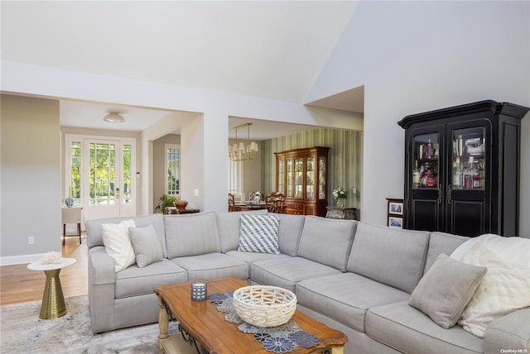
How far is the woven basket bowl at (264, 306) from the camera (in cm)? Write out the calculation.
Edges: (232, 304), (296, 308)
Actual size: about 33.6 cm
Apparent size = sqrt((296 - 232)^2 + (308 - 304)^2) = 64 px
Focal length: about 350 px
Depth = focal length * actual size / apparent size = 350 * 33.6 / 64 = 183.8 cm
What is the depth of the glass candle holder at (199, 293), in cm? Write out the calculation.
Edges: (199, 282), (199, 301)
Actual size: about 12.4 cm
Apparent size = 301 - 282 = 19 px
Depth = focal length * actual size / apparent size = 350 * 12.4 / 19 = 228.4 cm
